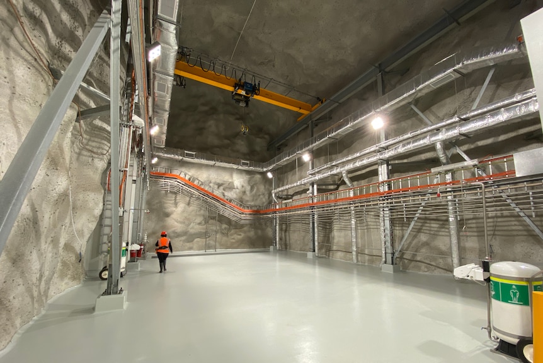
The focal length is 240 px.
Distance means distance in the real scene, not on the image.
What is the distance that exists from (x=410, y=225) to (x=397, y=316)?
4365 mm

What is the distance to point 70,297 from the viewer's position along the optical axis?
462 cm

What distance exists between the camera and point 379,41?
27.7 ft

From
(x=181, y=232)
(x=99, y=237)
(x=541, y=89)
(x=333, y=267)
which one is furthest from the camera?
(x=181, y=232)

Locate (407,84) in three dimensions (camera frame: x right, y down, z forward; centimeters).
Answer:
(411, -293, 722)

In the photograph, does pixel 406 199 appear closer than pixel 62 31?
No

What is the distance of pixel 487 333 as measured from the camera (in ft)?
10.4

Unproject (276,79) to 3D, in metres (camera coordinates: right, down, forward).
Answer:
(0.21, -4.57, 10.69)

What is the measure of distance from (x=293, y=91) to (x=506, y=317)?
1081 cm

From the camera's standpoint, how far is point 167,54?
228 inches

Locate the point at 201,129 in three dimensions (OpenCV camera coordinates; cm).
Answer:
(-427, -318, 1452)

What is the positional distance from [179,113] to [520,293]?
14696 mm

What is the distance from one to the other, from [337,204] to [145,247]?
27.1 feet

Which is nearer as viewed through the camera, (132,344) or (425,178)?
(132,344)

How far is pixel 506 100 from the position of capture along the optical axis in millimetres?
5195

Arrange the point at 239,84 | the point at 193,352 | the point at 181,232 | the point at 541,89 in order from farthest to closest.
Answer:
the point at 181,232, the point at 239,84, the point at 193,352, the point at 541,89

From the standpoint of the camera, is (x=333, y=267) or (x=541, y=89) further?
(x=333, y=267)

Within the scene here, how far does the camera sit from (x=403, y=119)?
329 inches

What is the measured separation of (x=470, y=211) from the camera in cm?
627

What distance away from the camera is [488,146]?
6.13 meters

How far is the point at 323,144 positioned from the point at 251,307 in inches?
339

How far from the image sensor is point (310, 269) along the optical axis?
776 centimetres

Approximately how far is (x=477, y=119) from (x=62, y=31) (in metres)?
8.31
